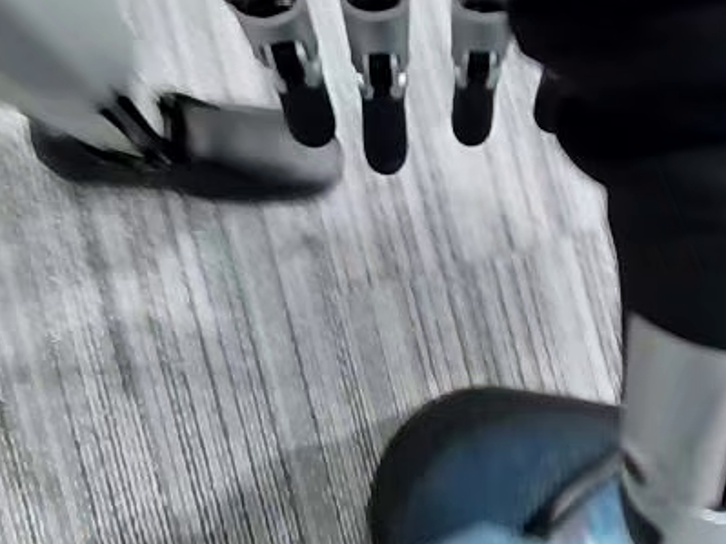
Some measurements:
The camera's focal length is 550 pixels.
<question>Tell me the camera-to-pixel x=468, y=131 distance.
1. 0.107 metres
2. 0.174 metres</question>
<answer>2.</answer>
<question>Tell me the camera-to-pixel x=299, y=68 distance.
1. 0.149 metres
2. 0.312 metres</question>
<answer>1.</answer>
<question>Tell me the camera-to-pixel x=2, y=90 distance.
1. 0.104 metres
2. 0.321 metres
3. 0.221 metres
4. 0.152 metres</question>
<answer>3.</answer>
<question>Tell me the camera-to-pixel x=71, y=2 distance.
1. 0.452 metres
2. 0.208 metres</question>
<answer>2.</answer>
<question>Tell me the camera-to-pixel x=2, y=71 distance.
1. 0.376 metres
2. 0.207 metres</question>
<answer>2.</answer>
